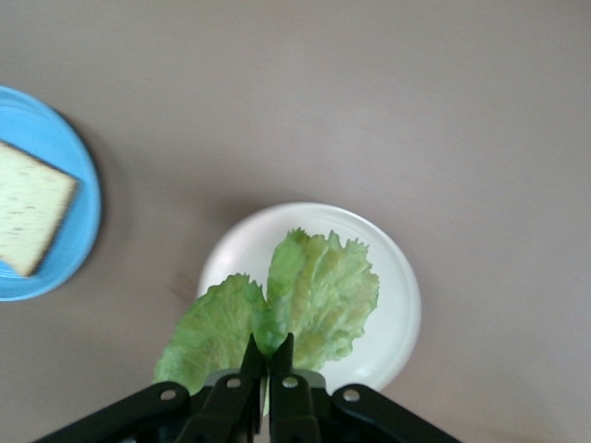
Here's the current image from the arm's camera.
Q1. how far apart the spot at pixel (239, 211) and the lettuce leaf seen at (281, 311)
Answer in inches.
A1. Approx. 8.5 inches

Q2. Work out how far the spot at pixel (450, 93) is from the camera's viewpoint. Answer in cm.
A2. Approx. 33.2 centimeters

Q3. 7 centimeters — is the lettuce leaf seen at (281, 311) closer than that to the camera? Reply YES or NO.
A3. NO

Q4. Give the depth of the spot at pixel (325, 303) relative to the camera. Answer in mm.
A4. Approx. 153 millimeters

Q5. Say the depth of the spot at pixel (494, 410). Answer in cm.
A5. Approx. 36.9 centimeters

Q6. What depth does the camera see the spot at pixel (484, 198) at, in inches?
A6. Approx. 13.5 inches

